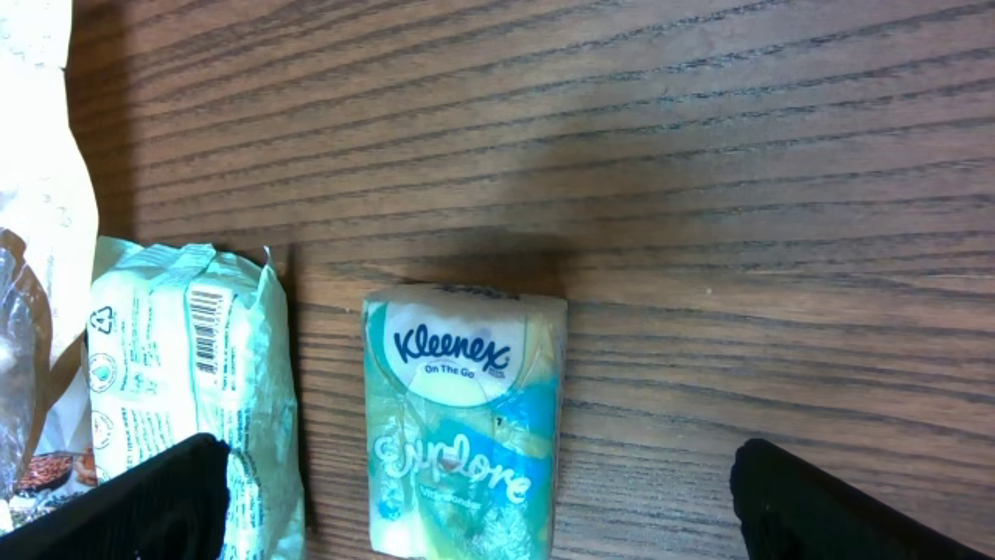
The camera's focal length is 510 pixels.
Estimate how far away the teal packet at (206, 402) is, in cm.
17.0
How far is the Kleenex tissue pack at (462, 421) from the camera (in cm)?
13.4
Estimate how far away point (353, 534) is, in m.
0.179
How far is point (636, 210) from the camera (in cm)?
13.5
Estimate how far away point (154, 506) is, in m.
0.073
